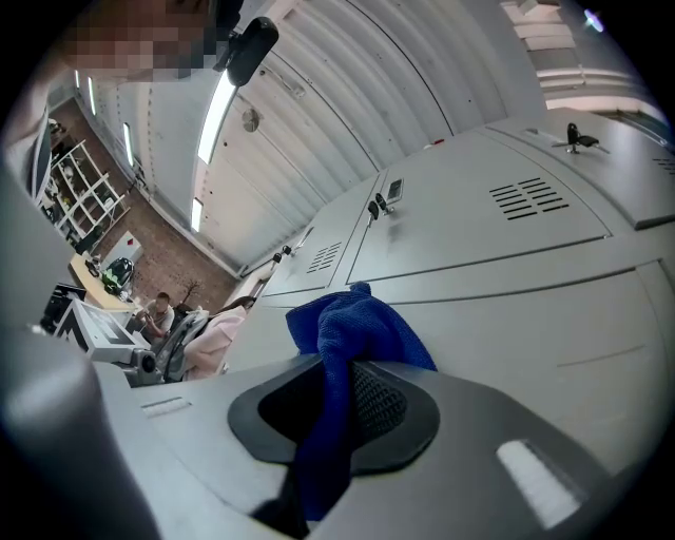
How far away from the viewer does the cloth at (352, 328) sit, in m? A rough figure will do. Tell me briefly.
0.1 meters.
How much more depth does pixel (283, 204) have than pixel (294, 128), in m? A rough figure will do. Tell me briefly.
Approximately 0.8 meters.
What's the z-distance of pixel (223, 205) from the camera, in m? A rough figure will do. Tell me briefly.
Around 2.4 meters.
Out of pixel (422, 225) and pixel (238, 167), which one is the farther away? Tell me briefly.
Looks like pixel (238, 167).
Can you tell how far pixel (292, 139) is from the camera, in m? A rough figure will do. Tell me briefly.
Roughly 1.3 meters from the viewpoint.
How far into the scene is pixel (450, 158), counting from the camera, in m? A rough figure will do. Answer in a sentence.
That's 0.2 meters.
